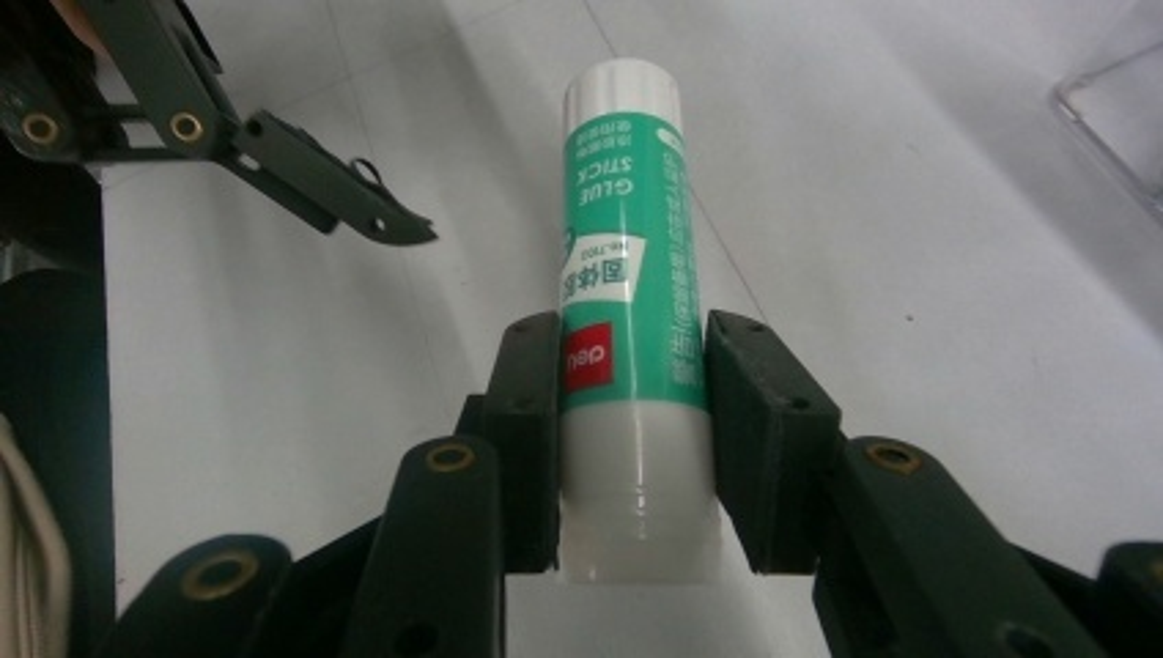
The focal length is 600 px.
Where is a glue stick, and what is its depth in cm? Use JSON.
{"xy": [640, 508], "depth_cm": 7.7}
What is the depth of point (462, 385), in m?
0.173
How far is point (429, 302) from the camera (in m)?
0.185
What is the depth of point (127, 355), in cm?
20.0
